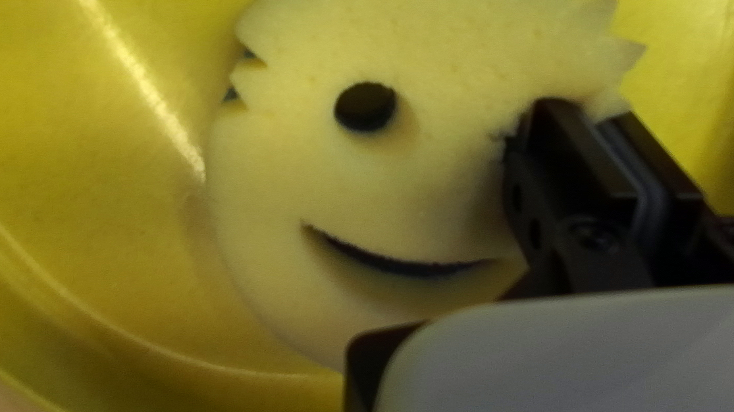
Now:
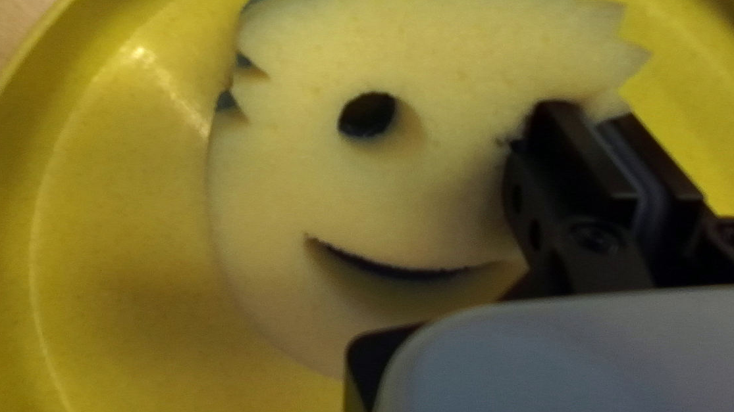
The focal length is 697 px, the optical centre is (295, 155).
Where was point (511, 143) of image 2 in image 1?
moved
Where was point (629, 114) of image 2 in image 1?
on the gripper
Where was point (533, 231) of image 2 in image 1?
on the gripper
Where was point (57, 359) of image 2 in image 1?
out of view
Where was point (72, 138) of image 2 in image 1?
out of view
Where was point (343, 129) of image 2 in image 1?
moved
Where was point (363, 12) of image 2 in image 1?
moved
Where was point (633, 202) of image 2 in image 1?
on the gripper
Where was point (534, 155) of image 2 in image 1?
on the gripper
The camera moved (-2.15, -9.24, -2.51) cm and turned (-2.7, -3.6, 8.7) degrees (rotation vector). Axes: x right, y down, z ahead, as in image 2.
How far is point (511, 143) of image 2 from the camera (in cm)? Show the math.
Same point in image 1: it moved, so can't triangulate
Depth by eye ≈ 14.9 cm
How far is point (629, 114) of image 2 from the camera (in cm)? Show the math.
Same point in image 1: it moves with the camera, so can't triangulate
Depth by eye ≈ 14.0 cm
